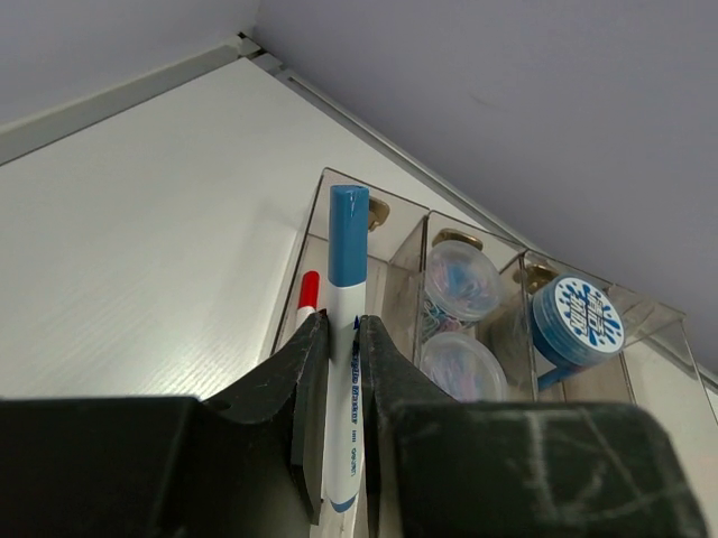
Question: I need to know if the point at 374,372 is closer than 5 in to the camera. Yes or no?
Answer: yes

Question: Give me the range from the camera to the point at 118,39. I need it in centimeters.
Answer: The camera is 35 cm from the point at 118,39.

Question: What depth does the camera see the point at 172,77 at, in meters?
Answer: Somewhere near 0.39 m.

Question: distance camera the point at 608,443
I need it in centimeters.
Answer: Maybe 3 cm.

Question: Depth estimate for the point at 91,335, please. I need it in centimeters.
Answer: Somewhere near 24 cm.

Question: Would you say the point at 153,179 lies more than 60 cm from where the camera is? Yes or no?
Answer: no

